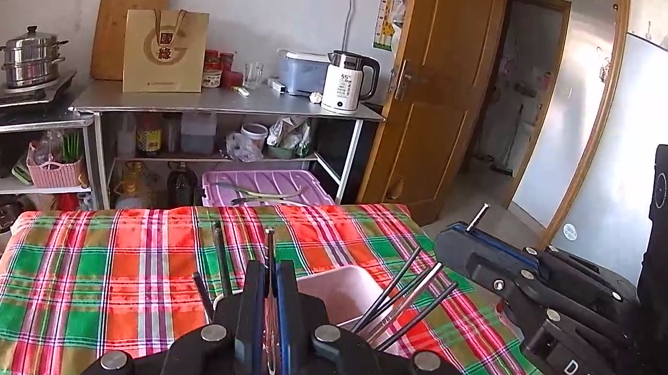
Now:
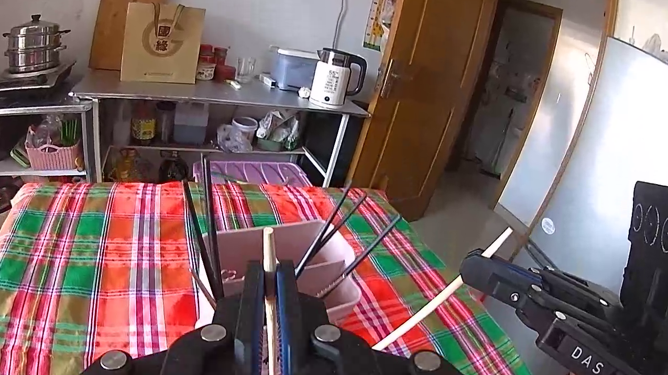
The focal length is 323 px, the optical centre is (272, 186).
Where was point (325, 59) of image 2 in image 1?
[336, 63]
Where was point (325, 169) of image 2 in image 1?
[339, 176]
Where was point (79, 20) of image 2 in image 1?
[78, 29]
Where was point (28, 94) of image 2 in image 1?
[26, 110]
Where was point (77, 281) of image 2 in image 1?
[80, 329]
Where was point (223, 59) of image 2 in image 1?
[230, 65]
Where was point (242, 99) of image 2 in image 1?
[251, 108]
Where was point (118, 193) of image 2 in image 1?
[122, 223]
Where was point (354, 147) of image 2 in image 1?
[368, 152]
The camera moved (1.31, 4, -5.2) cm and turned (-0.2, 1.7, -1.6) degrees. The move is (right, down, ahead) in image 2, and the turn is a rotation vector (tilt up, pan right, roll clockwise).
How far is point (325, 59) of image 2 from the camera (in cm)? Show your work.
In image 1: (336, 63)
Lens distortion: too large to triangulate
Depth by eye ≈ 121.9 cm
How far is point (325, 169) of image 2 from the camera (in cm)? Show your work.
In image 1: (339, 176)
Lens distortion: small
Without the rotation = (339, 176) rotated by (0.2, -1.7, 1.6) degrees = (329, 177)
Shift in y = 177 − 169 = 8 px, too small to triangulate
Depth by eye ≈ 152.0 cm
